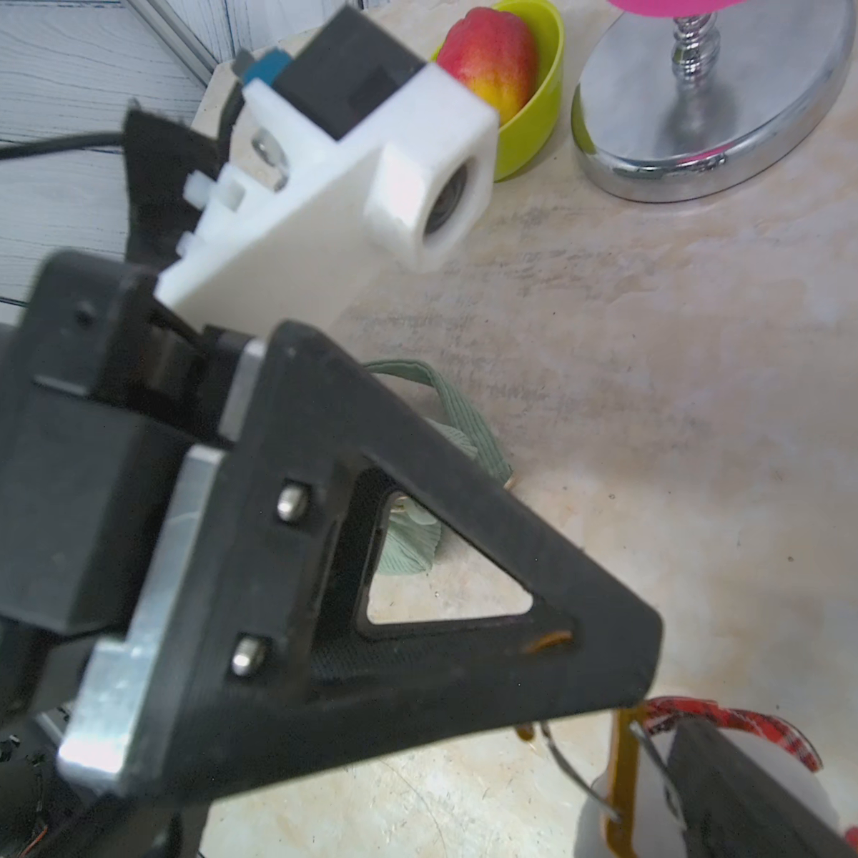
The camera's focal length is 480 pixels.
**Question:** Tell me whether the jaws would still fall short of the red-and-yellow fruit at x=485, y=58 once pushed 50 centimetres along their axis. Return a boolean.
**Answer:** False

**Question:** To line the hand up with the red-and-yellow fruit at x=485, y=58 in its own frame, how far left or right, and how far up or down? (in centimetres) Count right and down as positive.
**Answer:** 2.4, -15.7

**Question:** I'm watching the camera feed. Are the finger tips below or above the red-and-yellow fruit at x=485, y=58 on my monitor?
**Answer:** Below

